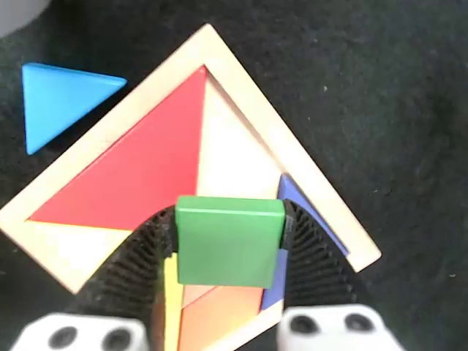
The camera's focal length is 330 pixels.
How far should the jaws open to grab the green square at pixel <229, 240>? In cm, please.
Somewhere near 3.8 cm.
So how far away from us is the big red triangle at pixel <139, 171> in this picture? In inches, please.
Looks like 5.4 in.
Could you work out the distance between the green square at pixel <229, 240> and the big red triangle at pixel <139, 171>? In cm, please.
They're about 4.7 cm apart.
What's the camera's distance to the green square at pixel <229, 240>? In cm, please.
Looks like 12.3 cm.
